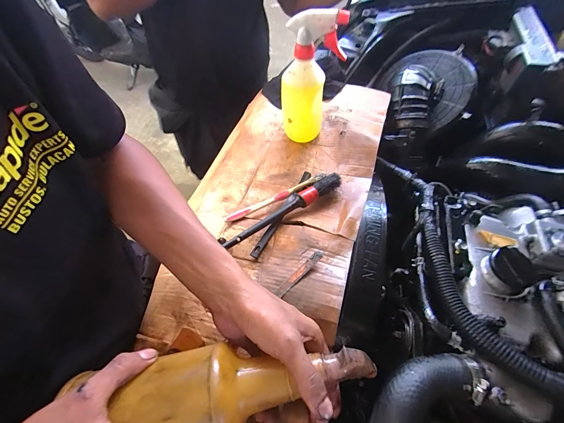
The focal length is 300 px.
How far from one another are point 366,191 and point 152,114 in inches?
33.12

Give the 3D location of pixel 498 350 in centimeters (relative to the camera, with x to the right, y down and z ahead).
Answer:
(25.6, 16.4, 35.0)

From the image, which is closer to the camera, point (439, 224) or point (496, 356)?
point (496, 356)

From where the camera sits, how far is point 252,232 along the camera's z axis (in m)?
0.44

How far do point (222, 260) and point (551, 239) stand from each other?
0.49m

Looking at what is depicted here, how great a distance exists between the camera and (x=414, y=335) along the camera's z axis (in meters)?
0.41

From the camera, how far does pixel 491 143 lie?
64.6cm

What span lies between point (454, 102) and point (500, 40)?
0.23 m

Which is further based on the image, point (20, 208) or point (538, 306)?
point (538, 306)

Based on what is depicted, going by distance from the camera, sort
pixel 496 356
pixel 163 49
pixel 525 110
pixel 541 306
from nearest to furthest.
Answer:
pixel 496 356 < pixel 541 306 < pixel 525 110 < pixel 163 49

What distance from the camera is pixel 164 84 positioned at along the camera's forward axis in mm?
958

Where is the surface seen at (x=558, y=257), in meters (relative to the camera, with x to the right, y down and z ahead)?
(0.410, 0.069, 0.440)

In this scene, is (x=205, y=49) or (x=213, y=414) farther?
(x=205, y=49)

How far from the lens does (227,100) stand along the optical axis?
0.97m

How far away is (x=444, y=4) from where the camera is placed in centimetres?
77.1

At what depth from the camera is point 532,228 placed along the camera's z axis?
46.9 centimetres

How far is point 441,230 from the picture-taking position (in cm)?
46.8

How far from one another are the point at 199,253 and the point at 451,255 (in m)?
0.35

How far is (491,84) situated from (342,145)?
52.6cm

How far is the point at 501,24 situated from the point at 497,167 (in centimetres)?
41.7

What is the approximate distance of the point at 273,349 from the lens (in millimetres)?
269

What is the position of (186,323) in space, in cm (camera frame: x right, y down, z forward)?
(-12.4, 14.6, 38.7)

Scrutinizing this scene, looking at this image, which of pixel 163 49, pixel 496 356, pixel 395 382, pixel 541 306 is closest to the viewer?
pixel 395 382
